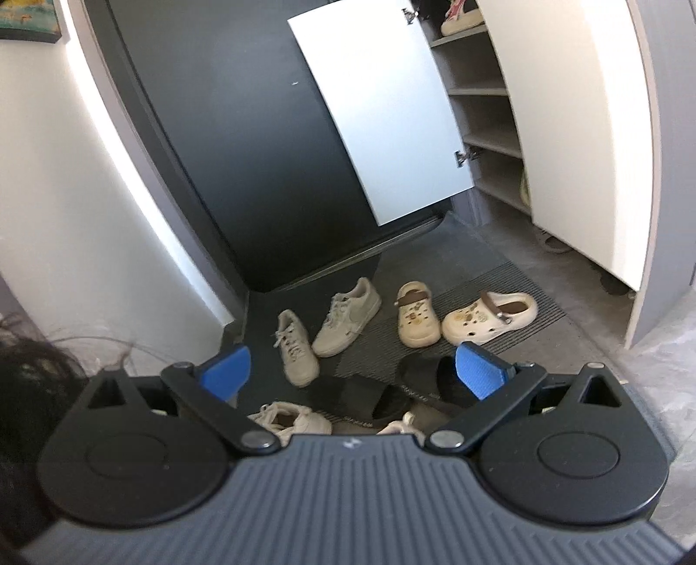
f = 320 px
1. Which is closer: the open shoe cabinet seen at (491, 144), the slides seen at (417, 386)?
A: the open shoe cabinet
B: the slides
B
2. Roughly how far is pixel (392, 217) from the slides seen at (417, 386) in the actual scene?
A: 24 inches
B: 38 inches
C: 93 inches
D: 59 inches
A
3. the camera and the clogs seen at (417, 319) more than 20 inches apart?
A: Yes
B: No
A
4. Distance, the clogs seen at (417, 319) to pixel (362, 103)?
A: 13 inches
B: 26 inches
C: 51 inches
B
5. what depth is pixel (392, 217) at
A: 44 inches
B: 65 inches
A
